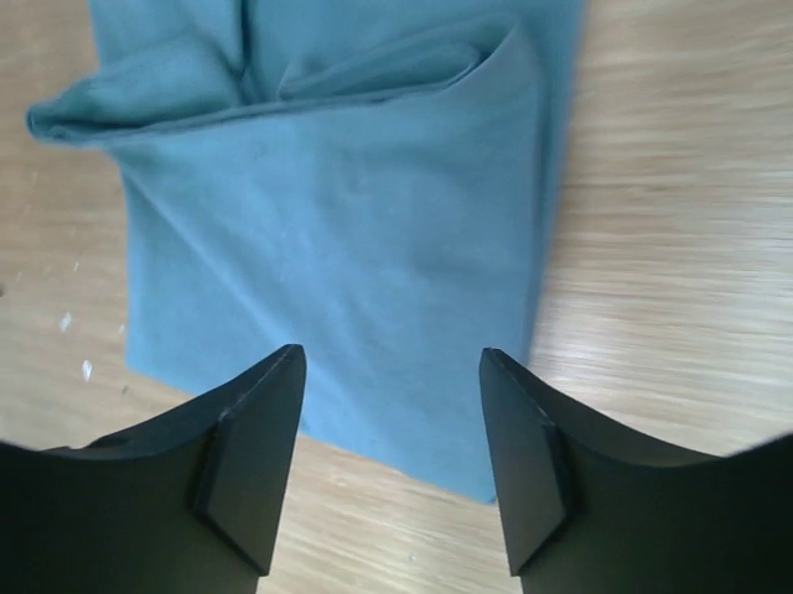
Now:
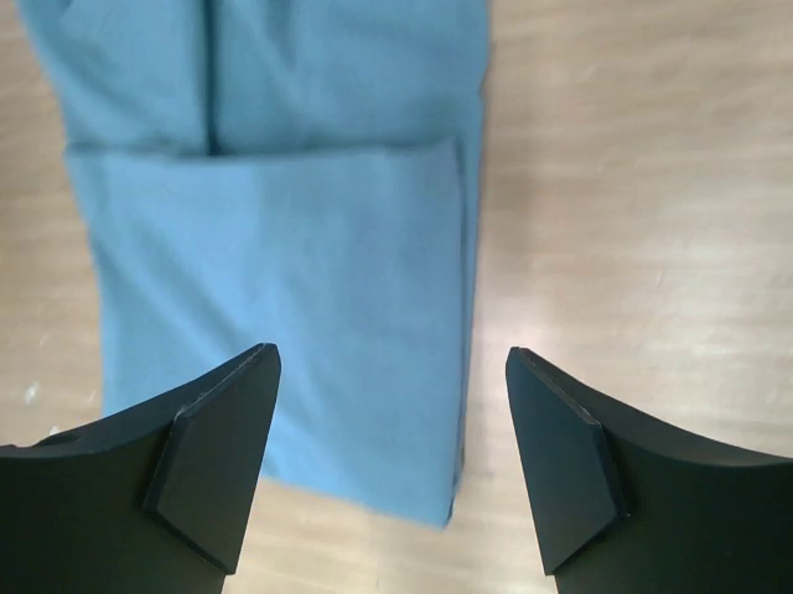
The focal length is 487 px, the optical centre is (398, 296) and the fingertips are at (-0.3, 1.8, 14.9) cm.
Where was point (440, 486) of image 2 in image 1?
[483, 459]
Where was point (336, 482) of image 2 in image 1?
[371, 443]
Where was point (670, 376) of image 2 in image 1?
out of view
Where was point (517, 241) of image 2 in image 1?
[623, 149]
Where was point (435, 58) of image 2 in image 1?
out of view
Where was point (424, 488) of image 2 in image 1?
[468, 458]
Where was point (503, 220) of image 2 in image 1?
[607, 123]
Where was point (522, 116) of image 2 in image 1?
out of view
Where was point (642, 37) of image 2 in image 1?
out of view
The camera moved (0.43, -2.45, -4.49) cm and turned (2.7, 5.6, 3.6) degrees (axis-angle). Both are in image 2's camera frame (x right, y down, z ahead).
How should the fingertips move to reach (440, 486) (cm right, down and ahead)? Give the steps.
Match in image 1: (483, 459)
Lens distortion: small
With the camera's turn undone = (483, 459) rotated by (-2.7, -5.6, -3.6) degrees = (446, 478)
Disparity in y = 478 - 486 = -8 px, too small to triangulate
Estimated depth ≈ 27.6 cm
Right of the camera = (x - centre x) × depth / focal length = (440 - 398) × 27.6 / 487 = 2.4 cm
Down from the camera = (y - centre y) × depth / focal length = (486 - 296) × 27.6 / 487 = 10.8 cm
From the fingertips = (right, down, depth) - fingertips = (2.4, 10.8, 27.6) - (-0.3, 1.8, 14.9) = (2.7, 9.0, 12.7) cm
Between the fingers? no
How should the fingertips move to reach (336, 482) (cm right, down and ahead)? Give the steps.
Match in image 1: (371, 443)
Lens distortion: small
With the camera's turn undone = (371, 443) rotated by (-2.7, -5.6, -3.6) degrees = (332, 473)
Disparity in y = 473 - 482 = -9 px, too small to triangulate
Estimated depth ≈ 30.1 cm
Right of the camera = (x - centre x) × depth / focal length = (336 - 398) × 30.1 / 487 = -3.8 cm
Down from the camera = (y - centre y) × depth / focal length = (482 - 296) × 30.1 / 487 = 11.5 cm
From the fingertips = (right, down, depth) - fingertips = (-3.8, 11.5, 30.1) - (-0.3, 1.8, 14.9) = (-3.5, 9.7, 15.2) cm
Between the fingers? no
